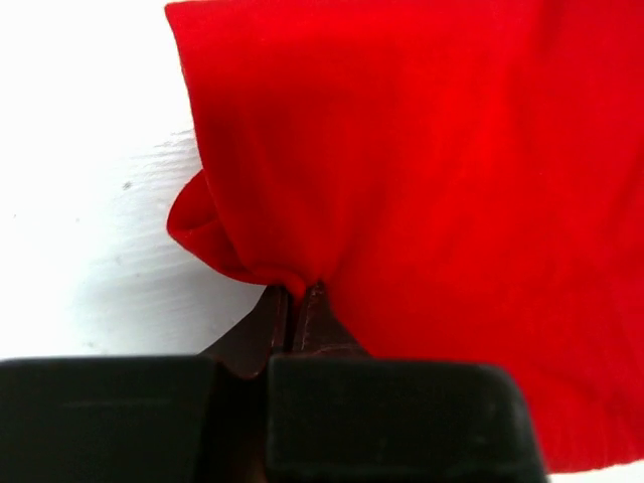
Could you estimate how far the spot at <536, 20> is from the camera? ~139 millimeters
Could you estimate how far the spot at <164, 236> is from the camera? ~139 millimeters
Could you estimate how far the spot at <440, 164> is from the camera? ~143 millimeters
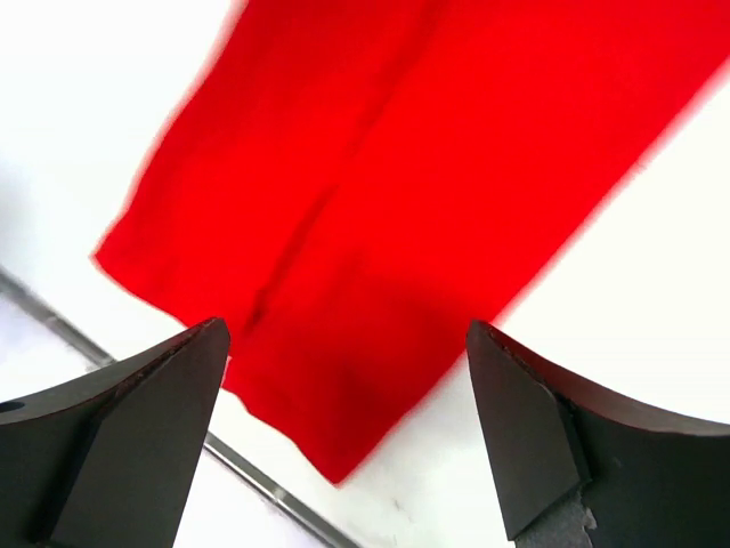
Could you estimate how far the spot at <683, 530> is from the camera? ~55 millimeters
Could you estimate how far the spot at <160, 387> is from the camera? ~101 millimeters
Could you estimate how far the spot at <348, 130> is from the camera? ~256 millimeters
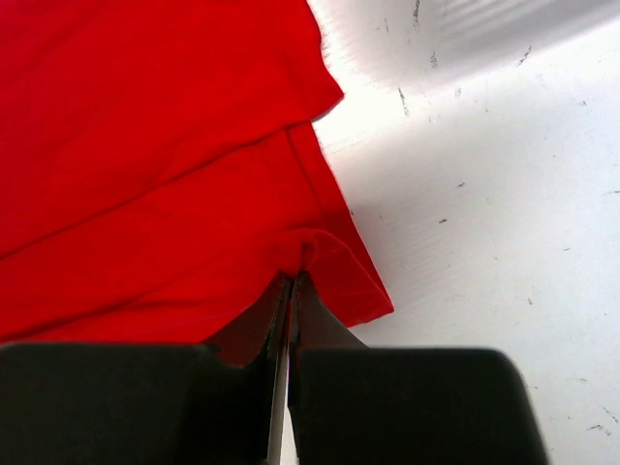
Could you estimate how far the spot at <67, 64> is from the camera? ~197 millimeters
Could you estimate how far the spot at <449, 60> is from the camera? ~192 millimeters
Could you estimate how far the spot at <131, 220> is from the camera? ~217 millimeters
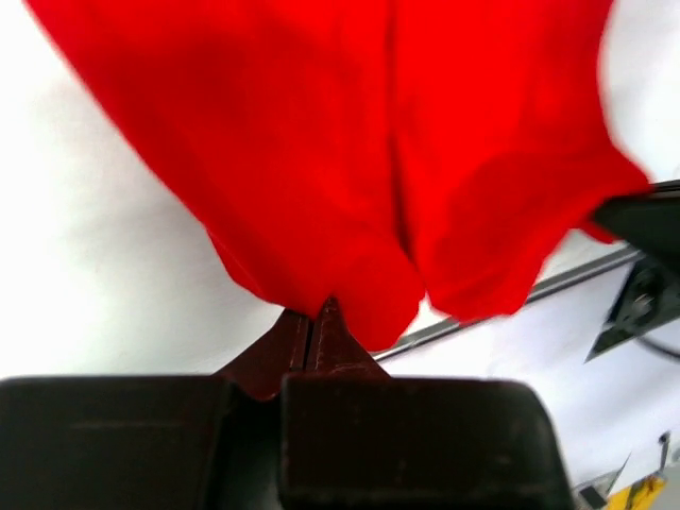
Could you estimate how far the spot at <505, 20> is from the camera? ~178 millimeters
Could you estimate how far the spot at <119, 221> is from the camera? ~170 millimeters
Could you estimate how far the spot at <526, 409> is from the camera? ~34 millimeters
